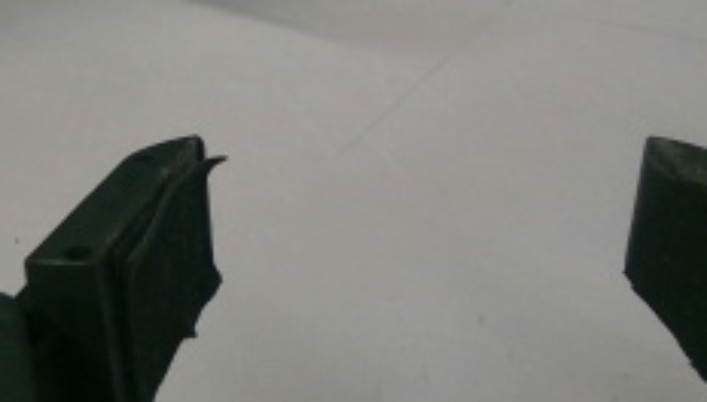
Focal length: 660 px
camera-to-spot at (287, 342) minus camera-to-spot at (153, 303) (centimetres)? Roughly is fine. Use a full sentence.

The spot at (287, 342) sits deeper in the scene than the spot at (153, 303), by 10 cm.

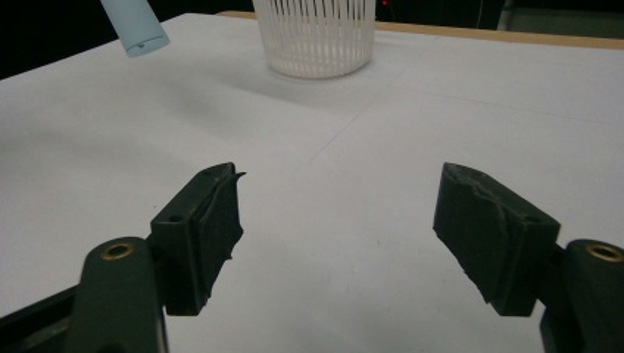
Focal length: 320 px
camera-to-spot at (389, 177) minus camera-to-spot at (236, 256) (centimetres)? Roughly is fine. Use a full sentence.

The spot at (389, 177) sits deeper in the scene than the spot at (236, 256), by 4 cm.

